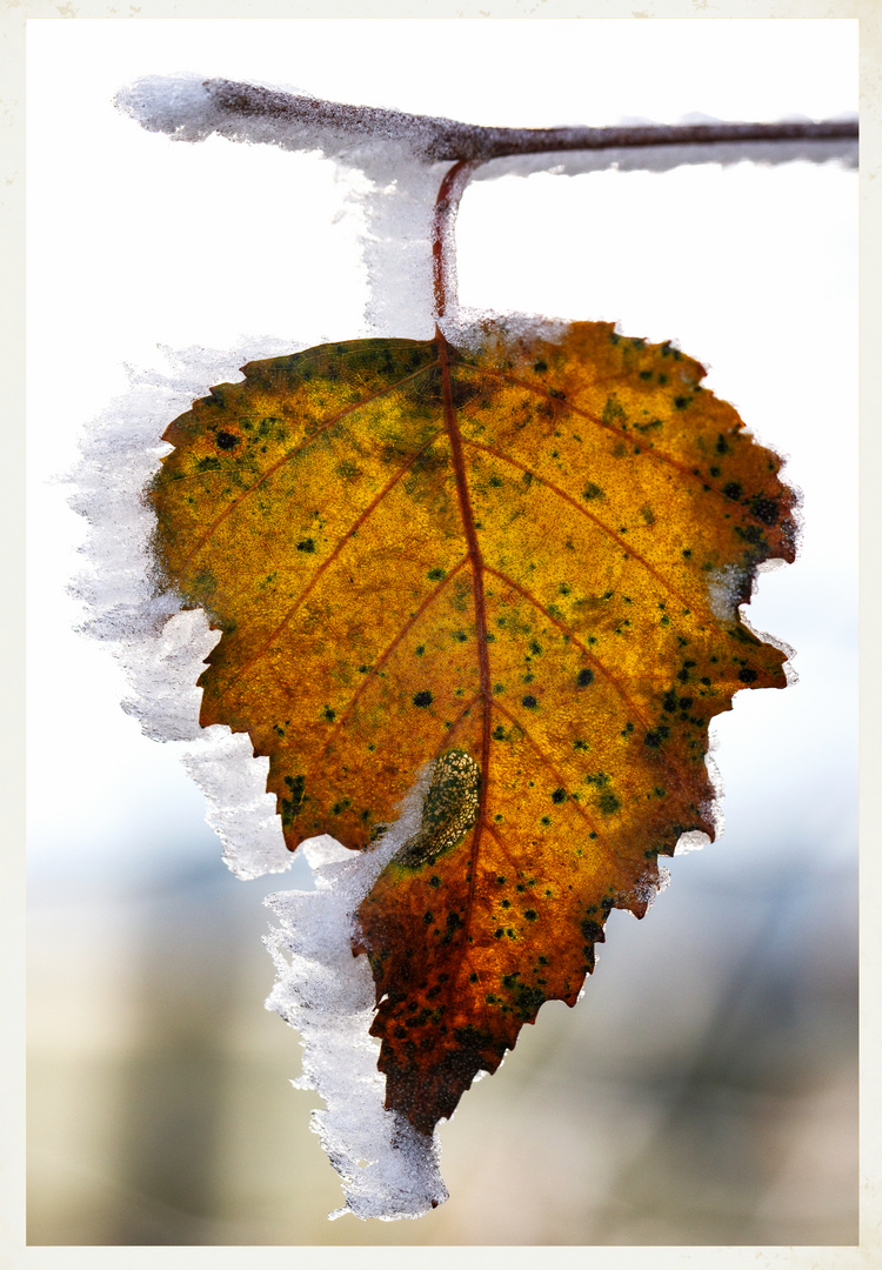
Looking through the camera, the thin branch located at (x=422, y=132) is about 67 millimeters away.
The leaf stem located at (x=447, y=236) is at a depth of 68 millimeters.
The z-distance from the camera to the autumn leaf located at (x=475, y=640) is 65 millimeters.
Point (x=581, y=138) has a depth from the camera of 65 millimeters.
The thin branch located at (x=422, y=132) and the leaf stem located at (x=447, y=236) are 6 millimeters apart.
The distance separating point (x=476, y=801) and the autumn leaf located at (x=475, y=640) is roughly 9 millimeters.
